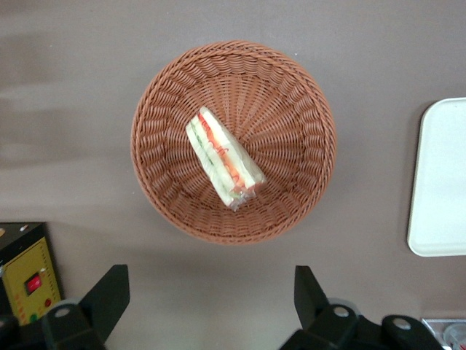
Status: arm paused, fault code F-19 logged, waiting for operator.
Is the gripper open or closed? Open
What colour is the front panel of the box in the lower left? Yellow
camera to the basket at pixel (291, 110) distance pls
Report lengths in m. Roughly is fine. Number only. 0.42
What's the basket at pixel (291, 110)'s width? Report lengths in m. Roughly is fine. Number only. 0.29
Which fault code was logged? The logged fault code is F-19.
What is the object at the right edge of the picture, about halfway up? It is a white rectangular tray with rounded corners.
